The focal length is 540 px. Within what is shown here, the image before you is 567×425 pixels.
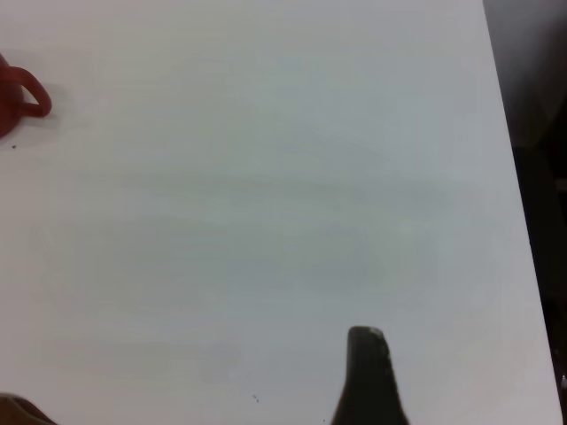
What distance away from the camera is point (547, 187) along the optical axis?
0.962m

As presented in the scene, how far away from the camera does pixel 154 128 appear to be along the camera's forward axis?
1.881 feet

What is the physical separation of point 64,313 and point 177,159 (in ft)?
0.607

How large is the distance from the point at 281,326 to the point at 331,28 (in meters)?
0.376

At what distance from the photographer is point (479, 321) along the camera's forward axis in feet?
1.578

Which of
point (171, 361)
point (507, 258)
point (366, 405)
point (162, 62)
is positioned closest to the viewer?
point (366, 405)

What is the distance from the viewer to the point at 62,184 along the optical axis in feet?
1.760

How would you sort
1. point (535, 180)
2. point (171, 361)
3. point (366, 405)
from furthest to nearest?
1. point (535, 180)
2. point (171, 361)
3. point (366, 405)

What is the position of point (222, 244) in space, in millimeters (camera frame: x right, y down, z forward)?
(-53, 26, 510)

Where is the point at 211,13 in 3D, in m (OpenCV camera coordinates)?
(-0.082, -0.248, 0.660)

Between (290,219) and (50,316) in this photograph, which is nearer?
(50,316)

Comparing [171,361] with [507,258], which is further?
[507,258]

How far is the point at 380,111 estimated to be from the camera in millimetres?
595

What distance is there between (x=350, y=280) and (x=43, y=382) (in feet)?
0.899

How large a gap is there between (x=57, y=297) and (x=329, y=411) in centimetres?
25.5

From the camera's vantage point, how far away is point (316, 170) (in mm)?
554

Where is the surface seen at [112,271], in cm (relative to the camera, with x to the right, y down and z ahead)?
(-15.2, 5.0, 49.3)

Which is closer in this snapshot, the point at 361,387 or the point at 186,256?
the point at 361,387

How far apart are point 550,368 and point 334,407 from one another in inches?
7.44

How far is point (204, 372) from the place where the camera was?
45.2cm

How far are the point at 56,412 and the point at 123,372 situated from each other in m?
0.058

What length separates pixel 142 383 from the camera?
0.446 metres

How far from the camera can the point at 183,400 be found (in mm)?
441
